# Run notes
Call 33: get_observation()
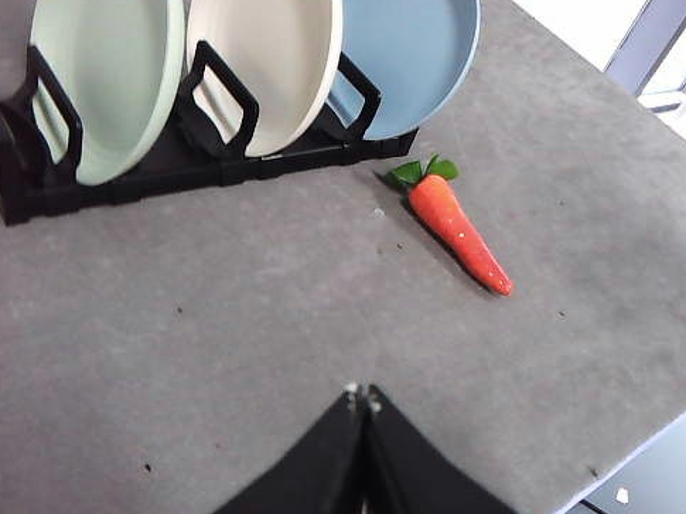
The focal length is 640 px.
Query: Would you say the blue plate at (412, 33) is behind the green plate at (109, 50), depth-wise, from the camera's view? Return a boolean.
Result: True
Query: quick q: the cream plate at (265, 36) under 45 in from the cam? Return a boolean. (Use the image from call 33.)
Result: True
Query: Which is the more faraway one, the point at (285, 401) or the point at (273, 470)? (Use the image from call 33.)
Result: The point at (285, 401)
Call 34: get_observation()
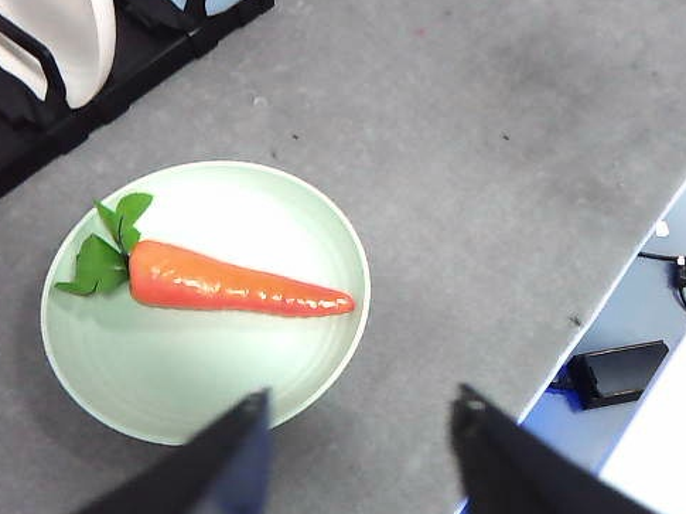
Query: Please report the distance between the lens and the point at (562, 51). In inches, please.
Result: 21.8 in
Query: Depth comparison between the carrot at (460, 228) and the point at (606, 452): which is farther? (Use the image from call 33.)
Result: The carrot at (460, 228)
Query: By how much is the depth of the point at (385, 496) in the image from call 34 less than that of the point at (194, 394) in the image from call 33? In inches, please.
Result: 2.5 in
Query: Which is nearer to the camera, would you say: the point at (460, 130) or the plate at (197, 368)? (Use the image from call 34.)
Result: The plate at (197, 368)
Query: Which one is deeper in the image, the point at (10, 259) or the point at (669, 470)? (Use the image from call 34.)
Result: The point at (10, 259)
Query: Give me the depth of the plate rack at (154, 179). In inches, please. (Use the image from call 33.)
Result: 21.0 in
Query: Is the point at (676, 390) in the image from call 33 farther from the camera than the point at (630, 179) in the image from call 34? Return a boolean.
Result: True
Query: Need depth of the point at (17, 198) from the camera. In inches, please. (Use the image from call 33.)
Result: 18.4 in
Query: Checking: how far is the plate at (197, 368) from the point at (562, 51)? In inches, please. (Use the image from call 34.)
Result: 15.9 in
